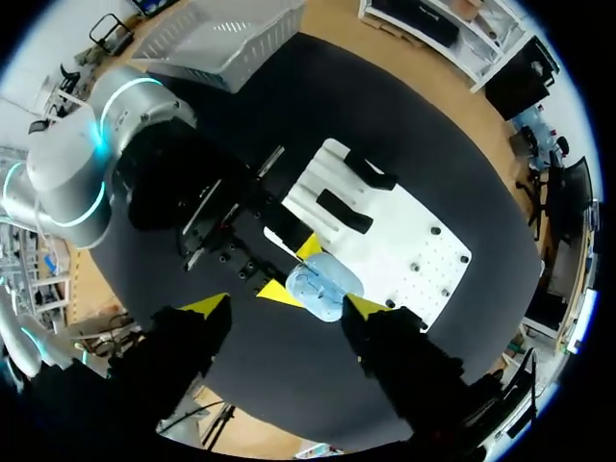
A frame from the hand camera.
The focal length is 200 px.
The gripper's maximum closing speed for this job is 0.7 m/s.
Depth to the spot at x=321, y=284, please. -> 0.137 meters.
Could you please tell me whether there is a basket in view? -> Yes, there is a light-coloured plastic basket near the top of the photo.
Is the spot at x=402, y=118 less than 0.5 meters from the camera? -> Yep.
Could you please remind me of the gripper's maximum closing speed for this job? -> 0.7 m/s
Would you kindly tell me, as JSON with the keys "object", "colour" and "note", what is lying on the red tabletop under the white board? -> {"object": "tabletop", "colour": "black or dark grey", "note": "The tabletop is not red, and the white board is what lies on it."}
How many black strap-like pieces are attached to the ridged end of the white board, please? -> Two black pieces.
